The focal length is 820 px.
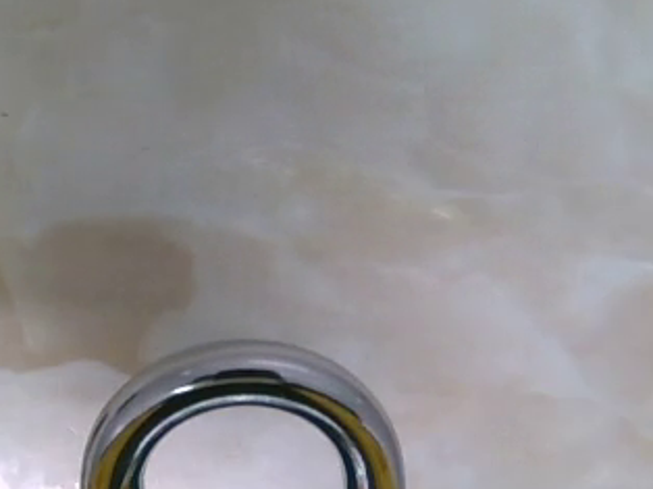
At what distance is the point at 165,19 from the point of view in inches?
4.66

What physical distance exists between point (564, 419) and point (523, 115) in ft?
0.198

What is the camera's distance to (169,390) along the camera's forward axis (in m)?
0.077

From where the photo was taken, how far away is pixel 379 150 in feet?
0.442

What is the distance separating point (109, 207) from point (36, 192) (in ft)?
0.036

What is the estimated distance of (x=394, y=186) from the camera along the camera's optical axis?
0.450 ft

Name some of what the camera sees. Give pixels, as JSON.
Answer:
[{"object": "shackle", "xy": [238, 415]}]

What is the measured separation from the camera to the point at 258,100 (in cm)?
12.6

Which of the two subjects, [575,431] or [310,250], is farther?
[575,431]

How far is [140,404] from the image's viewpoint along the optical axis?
0.078 metres

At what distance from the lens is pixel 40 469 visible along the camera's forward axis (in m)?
0.129

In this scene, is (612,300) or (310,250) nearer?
(310,250)

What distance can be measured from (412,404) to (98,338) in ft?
0.191

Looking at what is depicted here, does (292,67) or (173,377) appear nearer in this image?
(173,377)

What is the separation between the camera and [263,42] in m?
0.124

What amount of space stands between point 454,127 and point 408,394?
4.7cm

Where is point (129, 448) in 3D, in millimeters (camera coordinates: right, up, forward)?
(-19, -20, 77)

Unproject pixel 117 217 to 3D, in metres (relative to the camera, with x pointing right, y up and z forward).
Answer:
(-0.032, 0.004, 0.123)
